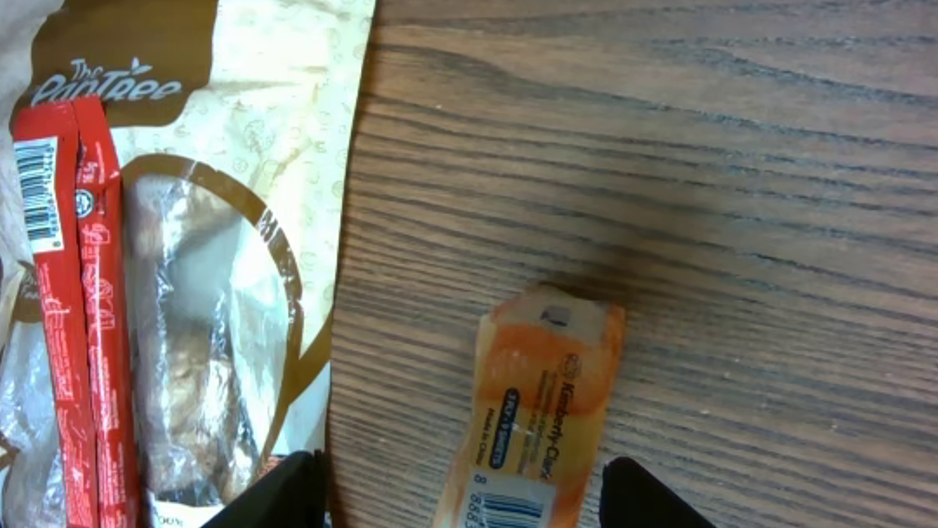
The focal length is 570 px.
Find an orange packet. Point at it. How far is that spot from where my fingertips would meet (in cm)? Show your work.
Where the fingertips would meet: pixel (466, 483), depth ≈ 9.5 cm
Orange packet: pixel (534, 462), depth ≈ 9.7 cm
Ahead = object depth − fingertip depth = 9.7 − 9.5 = 0.2 cm
Right of the fingertips ≈ 1.2 cm
Down from the fingertips ≈ -0.3 cm
Total distance = √(ahead² + right² + down²) = √(0.2² + 1.2² + (-0.3)²) = 1.3 cm
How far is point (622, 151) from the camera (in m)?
0.139
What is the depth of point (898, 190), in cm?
12.2
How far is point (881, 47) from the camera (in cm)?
12.2
